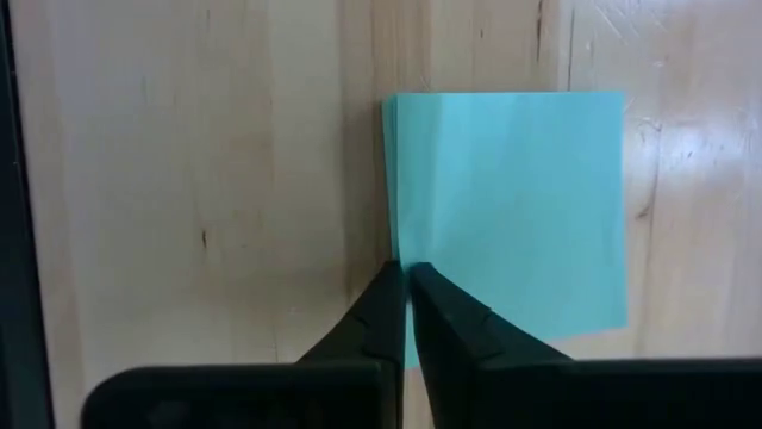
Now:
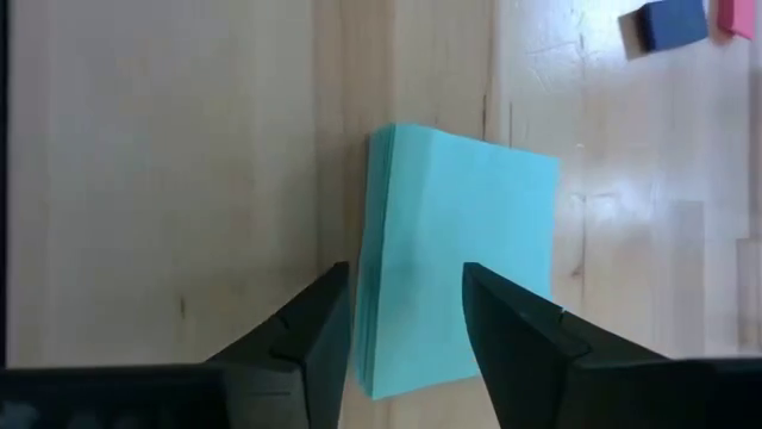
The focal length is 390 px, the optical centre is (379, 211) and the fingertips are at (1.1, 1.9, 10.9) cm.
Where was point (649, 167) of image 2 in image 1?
[746, 88]
